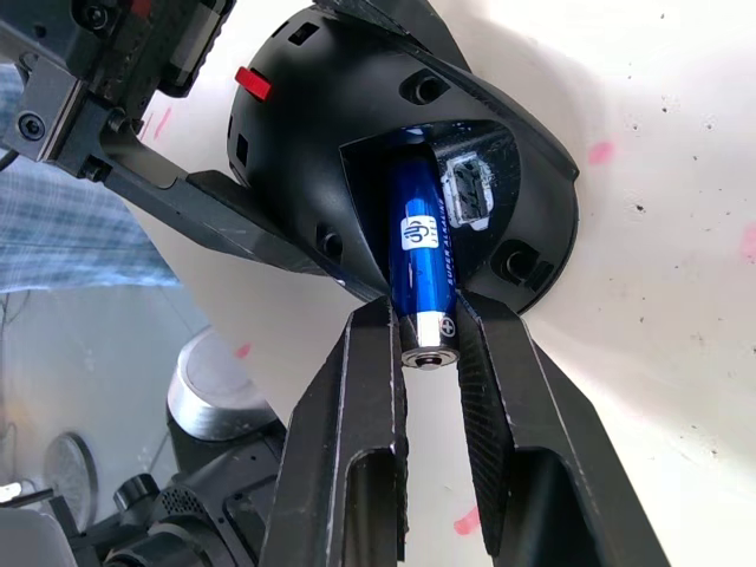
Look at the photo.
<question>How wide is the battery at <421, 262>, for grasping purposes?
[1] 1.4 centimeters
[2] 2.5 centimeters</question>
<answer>[1] 1.4 centimeters</answer>
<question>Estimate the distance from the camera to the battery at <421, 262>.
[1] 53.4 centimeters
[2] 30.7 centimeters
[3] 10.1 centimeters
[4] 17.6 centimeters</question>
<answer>[3] 10.1 centimeters</answer>
